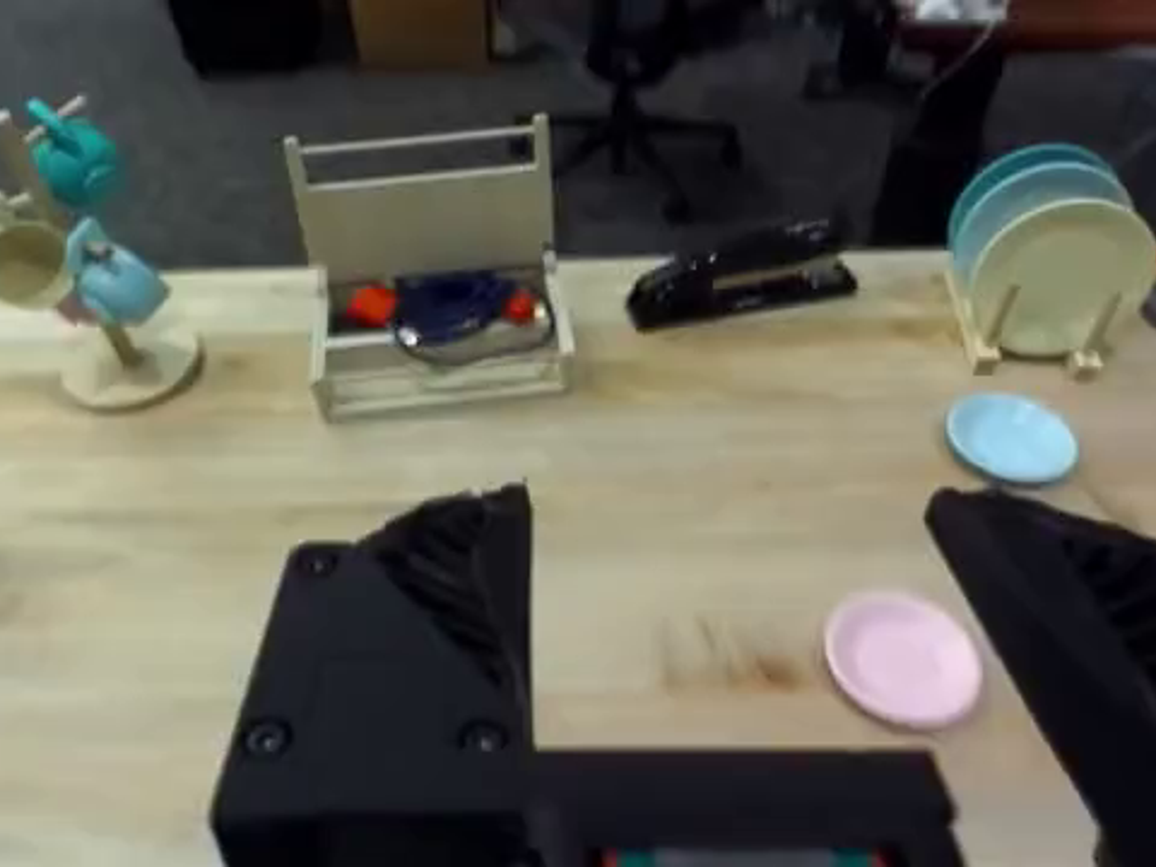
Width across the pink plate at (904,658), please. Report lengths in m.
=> roughly 0.084 m
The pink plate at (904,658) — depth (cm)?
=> roughly 47.6 cm
